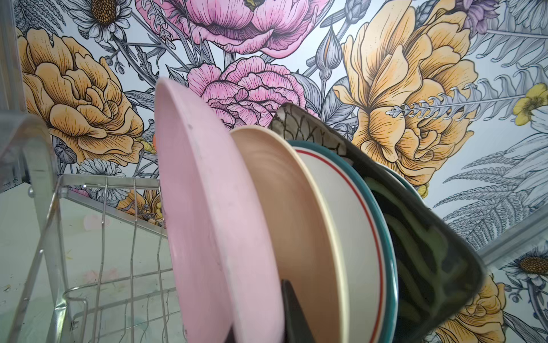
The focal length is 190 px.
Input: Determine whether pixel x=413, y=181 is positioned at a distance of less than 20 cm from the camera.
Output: no
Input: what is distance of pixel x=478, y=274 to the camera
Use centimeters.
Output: I'd say 8.8 cm.
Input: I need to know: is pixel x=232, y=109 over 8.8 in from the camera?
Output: yes
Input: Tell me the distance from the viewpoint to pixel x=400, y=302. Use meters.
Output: 0.113 m.
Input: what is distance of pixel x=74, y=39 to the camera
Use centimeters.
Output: The depth is 36.7 cm.
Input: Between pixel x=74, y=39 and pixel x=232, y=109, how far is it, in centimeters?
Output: Straight line: 31.5 cm.
